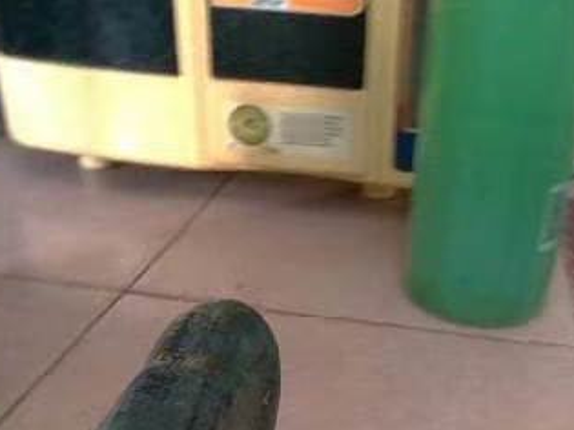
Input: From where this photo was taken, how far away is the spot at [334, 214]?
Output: ~36.5 centimetres
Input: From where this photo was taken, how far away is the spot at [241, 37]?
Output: ~33.3 centimetres
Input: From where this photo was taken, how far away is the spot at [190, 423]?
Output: ~7.0 centimetres
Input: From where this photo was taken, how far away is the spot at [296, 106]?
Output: ~33.9 centimetres
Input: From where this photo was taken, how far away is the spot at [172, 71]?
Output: ~34.8 centimetres
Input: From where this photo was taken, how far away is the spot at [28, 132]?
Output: ~38.7 centimetres
